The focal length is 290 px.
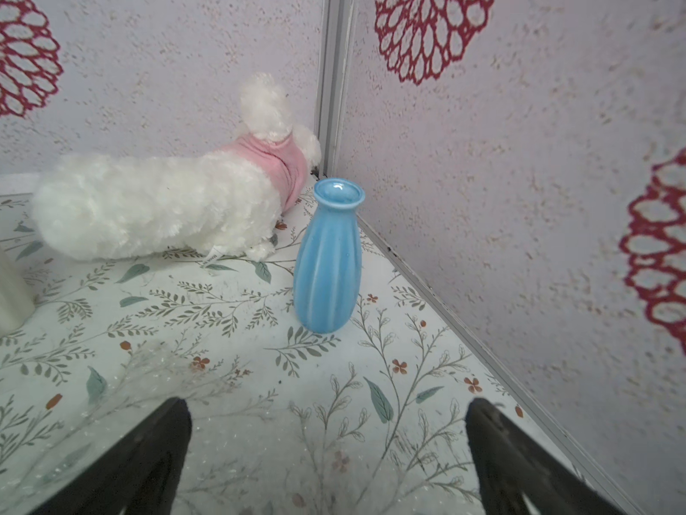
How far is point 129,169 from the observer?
7.69 inches

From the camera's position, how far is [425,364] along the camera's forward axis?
0.863 feet

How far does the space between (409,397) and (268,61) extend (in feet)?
1.632

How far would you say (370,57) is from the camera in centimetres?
43.7

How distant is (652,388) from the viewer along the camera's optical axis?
0.229 metres

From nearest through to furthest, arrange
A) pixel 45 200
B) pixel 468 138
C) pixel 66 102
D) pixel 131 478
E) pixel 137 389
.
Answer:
pixel 131 478 < pixel 45 200 < pixel 137 389 < pixel 468 138 < pixel 66 102

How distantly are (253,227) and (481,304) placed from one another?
27.0 cm

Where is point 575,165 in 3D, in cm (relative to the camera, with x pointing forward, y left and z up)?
(24.6, -19.0, 7.1)

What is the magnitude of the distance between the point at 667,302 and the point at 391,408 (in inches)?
8.14

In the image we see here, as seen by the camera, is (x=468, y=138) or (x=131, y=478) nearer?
(x=131, y=478)

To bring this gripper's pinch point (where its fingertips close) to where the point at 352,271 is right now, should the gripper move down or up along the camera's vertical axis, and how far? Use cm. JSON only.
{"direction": "up", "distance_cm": 3.9}

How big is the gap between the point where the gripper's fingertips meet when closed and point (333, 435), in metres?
0.134

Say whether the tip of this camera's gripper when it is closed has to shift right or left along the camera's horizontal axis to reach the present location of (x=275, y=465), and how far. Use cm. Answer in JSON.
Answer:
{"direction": "left", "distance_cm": 4.0}

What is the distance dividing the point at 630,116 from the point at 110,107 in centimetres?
58.4

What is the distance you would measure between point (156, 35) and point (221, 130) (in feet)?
0.461

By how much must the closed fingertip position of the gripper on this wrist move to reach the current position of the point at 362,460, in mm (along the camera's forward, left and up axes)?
(106, -18, -81)

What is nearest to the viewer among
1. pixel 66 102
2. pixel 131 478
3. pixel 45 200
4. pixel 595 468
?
pixel 131 478

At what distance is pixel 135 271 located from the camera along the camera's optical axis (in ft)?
0.955

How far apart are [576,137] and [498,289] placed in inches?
5.83

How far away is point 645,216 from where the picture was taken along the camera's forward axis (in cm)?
21.7

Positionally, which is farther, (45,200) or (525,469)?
(45,200)

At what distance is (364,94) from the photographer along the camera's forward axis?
1.519 ft

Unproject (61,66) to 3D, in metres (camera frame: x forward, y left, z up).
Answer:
(0.351, 0.368, 0.232)

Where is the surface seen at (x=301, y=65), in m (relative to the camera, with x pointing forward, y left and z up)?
(0.491, 0.074, 0.311)

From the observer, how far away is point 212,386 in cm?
21.8

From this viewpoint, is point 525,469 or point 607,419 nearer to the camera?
point 525,469

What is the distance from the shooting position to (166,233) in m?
0.222
